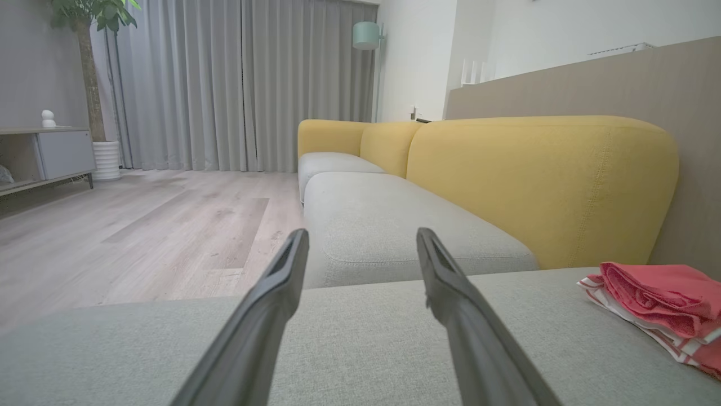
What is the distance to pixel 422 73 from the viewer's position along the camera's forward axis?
2.185 metres

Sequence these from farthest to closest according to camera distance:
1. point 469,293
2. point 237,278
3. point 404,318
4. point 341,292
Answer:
point 237,278
point 341,292
point 404,318
point 469,293

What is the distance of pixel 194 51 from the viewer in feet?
9.917

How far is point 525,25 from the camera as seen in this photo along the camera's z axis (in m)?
1.510

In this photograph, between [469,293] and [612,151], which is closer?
[469,293]

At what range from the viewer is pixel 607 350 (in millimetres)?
287

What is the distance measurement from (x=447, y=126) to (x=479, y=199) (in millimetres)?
479

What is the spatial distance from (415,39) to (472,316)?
2.723 metres

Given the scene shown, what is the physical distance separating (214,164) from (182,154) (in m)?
0.381

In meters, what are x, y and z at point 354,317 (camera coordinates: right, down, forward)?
(-0.007, 0.124, 0.332)

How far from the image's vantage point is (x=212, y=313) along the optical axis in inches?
13.23

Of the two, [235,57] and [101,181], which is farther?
[235,57]

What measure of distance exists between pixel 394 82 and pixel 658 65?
231.5cm

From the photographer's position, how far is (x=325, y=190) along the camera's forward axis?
1091 mm

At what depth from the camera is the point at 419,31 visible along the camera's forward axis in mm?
2228

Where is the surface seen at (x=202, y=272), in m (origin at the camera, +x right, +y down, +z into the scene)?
(-0.649, 0.236, 1.120)

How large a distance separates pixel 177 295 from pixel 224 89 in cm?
300.0

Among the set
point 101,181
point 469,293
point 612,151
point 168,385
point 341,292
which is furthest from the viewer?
point 101,181

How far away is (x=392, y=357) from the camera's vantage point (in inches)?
10.54

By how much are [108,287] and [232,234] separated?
0.609 metres

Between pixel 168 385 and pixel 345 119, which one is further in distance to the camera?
pixel 345 119

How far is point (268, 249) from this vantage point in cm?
136.6

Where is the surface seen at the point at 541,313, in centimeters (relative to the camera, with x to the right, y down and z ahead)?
(23.4, 12.7, 35.0)
